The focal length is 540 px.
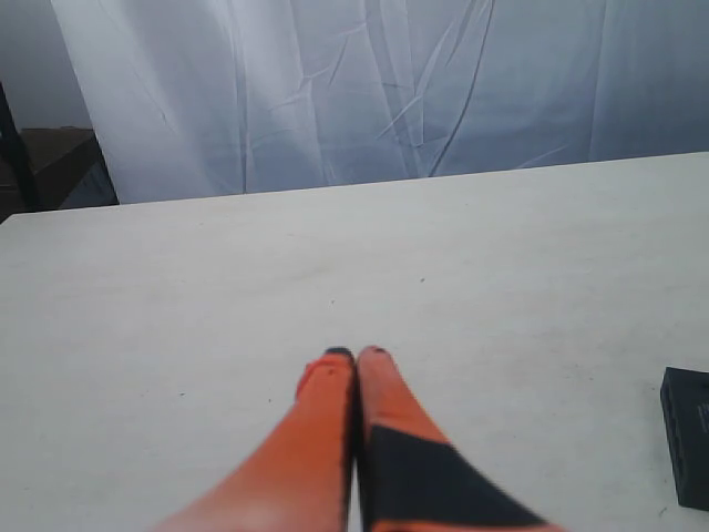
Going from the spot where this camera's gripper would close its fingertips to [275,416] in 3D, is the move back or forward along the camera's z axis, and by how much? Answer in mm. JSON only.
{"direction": "forward", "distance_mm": 247}

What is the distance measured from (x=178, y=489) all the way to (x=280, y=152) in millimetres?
561

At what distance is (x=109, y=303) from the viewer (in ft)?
1.651

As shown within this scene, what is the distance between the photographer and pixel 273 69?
0.755 meters

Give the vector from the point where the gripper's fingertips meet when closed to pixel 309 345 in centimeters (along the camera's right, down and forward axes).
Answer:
(-3.5, 4.9, 30.8)

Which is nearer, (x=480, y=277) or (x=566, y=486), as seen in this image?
(x=566, y=486)

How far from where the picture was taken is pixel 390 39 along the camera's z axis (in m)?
0.745

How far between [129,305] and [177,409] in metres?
0.154

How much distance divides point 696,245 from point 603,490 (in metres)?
0.309

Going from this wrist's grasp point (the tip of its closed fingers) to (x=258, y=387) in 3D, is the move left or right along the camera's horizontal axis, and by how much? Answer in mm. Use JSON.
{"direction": "left", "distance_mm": 69}

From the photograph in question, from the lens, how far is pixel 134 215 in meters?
0.668

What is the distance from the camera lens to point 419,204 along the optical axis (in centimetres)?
63.6

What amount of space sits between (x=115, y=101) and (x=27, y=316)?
0.362m

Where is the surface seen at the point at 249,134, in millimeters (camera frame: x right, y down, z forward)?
(-149, -155, 794)

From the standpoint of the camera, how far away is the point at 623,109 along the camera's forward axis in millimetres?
794

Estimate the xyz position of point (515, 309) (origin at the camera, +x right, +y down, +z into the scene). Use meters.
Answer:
(0.133, 0.056, 0.447)

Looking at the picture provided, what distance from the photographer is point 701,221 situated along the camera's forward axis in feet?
1.819

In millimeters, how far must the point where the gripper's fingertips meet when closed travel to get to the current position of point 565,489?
242

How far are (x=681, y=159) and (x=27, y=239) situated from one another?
79.9cm

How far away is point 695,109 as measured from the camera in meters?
0.796

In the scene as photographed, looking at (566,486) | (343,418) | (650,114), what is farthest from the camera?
(650,114)

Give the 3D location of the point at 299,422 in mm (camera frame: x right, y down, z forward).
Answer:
(-8, 28, 84)

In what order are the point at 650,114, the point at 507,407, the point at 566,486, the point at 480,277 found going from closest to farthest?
1. the point at 566,486
2. the point at 507,407
3. the point at 480,277
4. the point at 650,114

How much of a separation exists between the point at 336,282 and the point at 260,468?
0.431 m

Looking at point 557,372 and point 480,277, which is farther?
point 480,277

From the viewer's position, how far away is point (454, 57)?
759 millimetres

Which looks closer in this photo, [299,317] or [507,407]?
[507,407]
